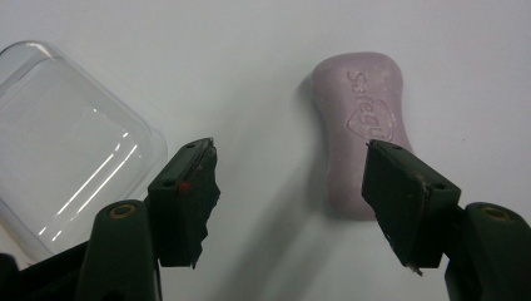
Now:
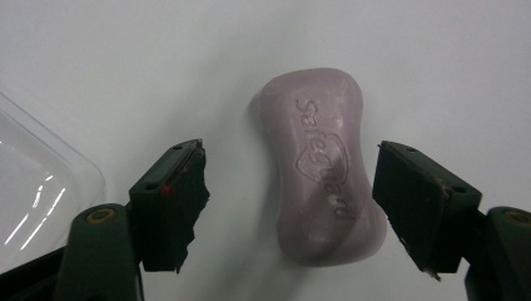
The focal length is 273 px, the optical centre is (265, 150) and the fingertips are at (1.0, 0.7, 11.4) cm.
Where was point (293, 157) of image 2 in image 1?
[344, 119]
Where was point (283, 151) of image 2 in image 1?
[334, 115]
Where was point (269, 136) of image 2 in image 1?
[320, 104]
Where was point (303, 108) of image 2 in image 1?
[354, 79]
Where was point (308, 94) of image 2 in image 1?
[358, 68]
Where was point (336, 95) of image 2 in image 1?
[382, 69]
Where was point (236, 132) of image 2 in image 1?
[287, 107]
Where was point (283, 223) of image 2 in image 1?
[333, 178]
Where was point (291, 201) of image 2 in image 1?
[341, 157]
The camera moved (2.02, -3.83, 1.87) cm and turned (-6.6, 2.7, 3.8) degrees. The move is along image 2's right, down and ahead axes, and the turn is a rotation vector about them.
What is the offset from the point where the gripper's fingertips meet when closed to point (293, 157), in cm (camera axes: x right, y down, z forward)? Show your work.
Same point in image 1: (344, 119)
Lens distortion: small
Without the rotation = (344, 119) rotated by (6.6, -2.7, -3.8) degrees = (328, 82)
Disparity in y = 82 − 157 = -75 px
Pixels from centre = 82 − 150 = -68 px
Depth = (focal length × move down − pixels from centre × move ahead) / disparity = (273 × (-3.83) − (-68) × 1.87) / (-75) = (-1045.59 − (-127.16)) / (-75) = -918.43 / (-75) = 12.2 cm
Right of the camera = (x − centre x) × depth / focal length = (293 − 265) × 12.2 / 273 = 1.3 cm
Down from the camera = (y − centre y) × depth / focal length = (157 − 150) × 12.2 / 273 = 0.3 cm
From the fingertips = (right, down, depth) − fingertips = (1.3, 0.3, 12.2) − (1.0, 0.7, 11.4) = (0.3, -0.4, 0.8) cm
Between the fingers? maybe
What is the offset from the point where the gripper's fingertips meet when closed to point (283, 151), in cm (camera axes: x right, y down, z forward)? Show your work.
Same point in image 1: (334, 115)
Lens distortion: small
Without the rotation = (334, 115) rotated by (6.6, -2.7, -3.8) degrees = (318, 79)
Disparity in y = 79 − 151 = -72 px
Pixels from centre = 79 − 150 = -71 px
Depth = (focal length × move down − pixels from centre × move ahead) / disparity = (273 × (-3.83) − (-71) × 1.87) / (-72) = (-1045.59 − (-132.77)) / (-72) = -912.82 / (-72) = 12.7 cm
Right of the camera = (x − centre x) × depth / focal length = (283 − 265) × 12.7 / 273 = 0.8 cm
Down from the camera = (y − centre y) × depth / focal length = (151 − 150) × 12.7 / 273 = 0.0 cm
From the fingertips = (right, down, depth) − fingertips = (0.8, 0.0, 12.7) − (1.0, 0.7, 11.4) = (-0.2, -0.7, 1.3) cm
Between the fingers? no
